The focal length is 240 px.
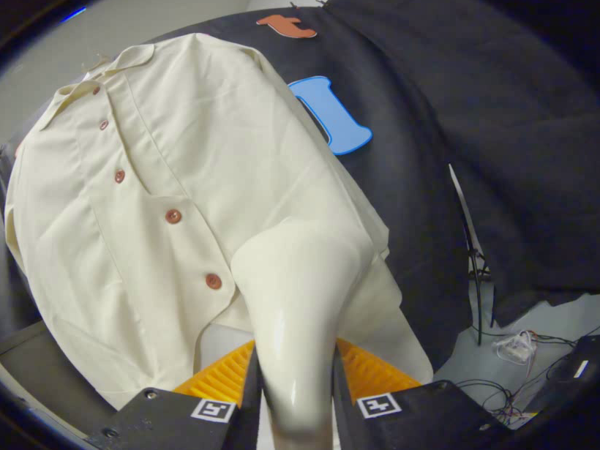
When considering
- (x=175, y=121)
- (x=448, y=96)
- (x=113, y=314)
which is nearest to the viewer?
(x=113, y=314)

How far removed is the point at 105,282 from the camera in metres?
0.167

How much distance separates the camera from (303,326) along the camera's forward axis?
0.108 meters

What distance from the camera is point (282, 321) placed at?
0.360 ft

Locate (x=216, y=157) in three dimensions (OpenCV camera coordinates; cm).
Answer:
(-7.8, -7.4, 21.0)

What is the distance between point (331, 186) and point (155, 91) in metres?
0.250

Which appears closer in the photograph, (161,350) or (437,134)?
(161,350)

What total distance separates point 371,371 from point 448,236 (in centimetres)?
74.2

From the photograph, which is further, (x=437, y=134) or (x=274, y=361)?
(x=437, y=134)

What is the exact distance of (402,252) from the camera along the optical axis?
627mm

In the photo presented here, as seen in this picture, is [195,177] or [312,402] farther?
[195,177]

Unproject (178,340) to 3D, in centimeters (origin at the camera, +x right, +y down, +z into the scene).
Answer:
(-10.5, 11.2, 16.3)

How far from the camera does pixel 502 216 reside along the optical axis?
1.907ft

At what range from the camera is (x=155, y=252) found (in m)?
0.176

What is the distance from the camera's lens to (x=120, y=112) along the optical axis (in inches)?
7.56

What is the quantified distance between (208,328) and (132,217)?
132 millimetres

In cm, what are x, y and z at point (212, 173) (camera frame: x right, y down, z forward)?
(-8.0, -5.5, 20.6)

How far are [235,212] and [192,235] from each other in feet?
0.147

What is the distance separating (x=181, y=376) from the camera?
155 millimetres

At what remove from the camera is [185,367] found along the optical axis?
0.519 ft

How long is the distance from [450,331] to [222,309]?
0.896 m

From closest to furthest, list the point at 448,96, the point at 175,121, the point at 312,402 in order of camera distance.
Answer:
the point at 312,402 < the point at 175,121 < the point at 448,96

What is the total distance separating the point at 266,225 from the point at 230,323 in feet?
0.333
